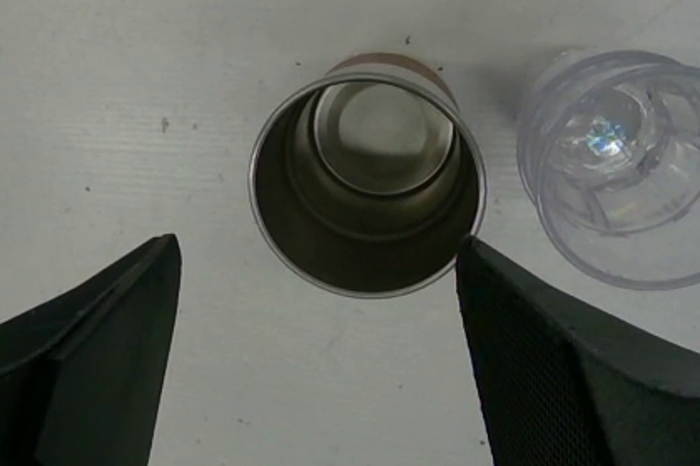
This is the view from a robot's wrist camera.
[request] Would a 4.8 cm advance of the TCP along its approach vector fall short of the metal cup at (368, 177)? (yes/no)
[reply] yes
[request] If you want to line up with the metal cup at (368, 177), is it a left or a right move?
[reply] right
